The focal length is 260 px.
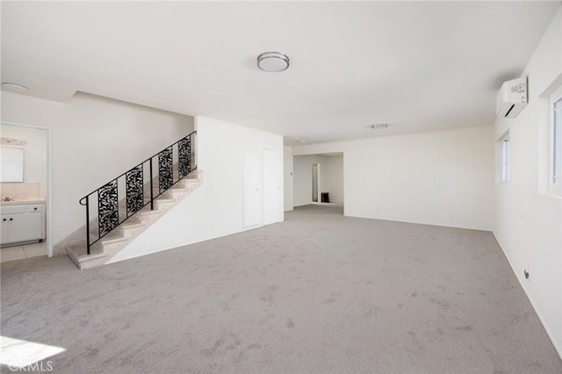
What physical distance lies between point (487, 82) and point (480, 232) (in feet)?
12.9

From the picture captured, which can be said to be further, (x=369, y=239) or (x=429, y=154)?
(x=429, y=154)

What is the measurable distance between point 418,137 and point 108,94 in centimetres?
712

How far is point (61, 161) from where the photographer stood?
14.8ft

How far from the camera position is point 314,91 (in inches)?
144

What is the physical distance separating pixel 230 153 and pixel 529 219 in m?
5.05

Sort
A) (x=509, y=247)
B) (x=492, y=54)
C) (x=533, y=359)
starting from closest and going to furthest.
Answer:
(x=533, y=359) < (x=492, y=54) < (x=509, y=247)

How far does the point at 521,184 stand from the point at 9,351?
513 centimetres

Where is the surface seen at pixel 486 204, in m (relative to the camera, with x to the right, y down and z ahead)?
(4.85, 0.41, 6.06)

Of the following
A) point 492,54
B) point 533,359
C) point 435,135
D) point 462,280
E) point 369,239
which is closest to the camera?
point 533,359

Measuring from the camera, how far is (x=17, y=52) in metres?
2.56

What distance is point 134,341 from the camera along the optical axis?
1.99 m

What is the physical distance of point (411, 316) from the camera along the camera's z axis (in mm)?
2334

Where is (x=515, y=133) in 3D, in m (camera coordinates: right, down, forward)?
(3.11, -0.72, 3.40)

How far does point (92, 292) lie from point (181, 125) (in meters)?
4.30

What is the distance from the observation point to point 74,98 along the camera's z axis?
4.61 metres

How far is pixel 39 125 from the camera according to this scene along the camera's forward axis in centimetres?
420

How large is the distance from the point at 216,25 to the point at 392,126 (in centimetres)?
514

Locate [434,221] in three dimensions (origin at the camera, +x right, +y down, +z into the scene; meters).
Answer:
(4.10, 0.93, 6.85)

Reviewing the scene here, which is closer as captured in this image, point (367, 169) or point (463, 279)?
point (463, 279)

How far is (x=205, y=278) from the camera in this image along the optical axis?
3.26m

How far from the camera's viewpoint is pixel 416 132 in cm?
686

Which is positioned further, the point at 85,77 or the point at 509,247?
the point at 509,247
